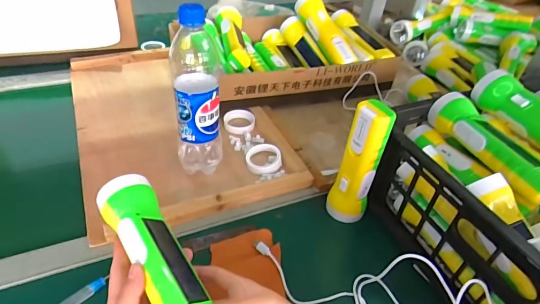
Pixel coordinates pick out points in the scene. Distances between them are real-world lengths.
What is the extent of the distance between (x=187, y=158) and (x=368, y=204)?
266mm

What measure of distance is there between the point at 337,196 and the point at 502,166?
0.624 feet

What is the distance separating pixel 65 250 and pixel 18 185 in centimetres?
58.4

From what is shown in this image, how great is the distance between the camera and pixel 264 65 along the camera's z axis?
69.2cm

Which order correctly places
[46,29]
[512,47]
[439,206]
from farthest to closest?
[512,47], [46,29], [439,206]

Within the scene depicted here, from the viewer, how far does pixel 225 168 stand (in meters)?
0.557

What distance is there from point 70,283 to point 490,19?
1.020 m

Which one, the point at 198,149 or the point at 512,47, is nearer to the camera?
the point at 198,149

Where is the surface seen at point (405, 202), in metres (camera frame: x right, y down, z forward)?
(0.169, 0.063, 0.462)

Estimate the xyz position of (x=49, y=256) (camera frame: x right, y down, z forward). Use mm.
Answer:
(-257, 121, 423)

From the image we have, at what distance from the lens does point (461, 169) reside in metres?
0.451

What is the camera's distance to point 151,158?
1.847 ft

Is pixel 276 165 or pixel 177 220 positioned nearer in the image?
pixel 177 220

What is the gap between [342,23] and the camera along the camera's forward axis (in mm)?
774

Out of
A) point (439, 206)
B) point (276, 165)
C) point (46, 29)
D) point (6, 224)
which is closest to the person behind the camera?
point (439, 206)

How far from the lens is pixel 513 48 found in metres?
0.809

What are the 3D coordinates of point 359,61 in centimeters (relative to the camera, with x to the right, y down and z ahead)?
(16.3, -16.6, 68.0)

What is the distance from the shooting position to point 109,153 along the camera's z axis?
0.564 m

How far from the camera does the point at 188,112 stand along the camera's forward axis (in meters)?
0.468

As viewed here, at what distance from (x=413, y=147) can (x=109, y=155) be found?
1.417 ft

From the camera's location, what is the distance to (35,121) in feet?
2.727

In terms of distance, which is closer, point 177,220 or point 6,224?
point 177,220

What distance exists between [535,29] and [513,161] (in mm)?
639
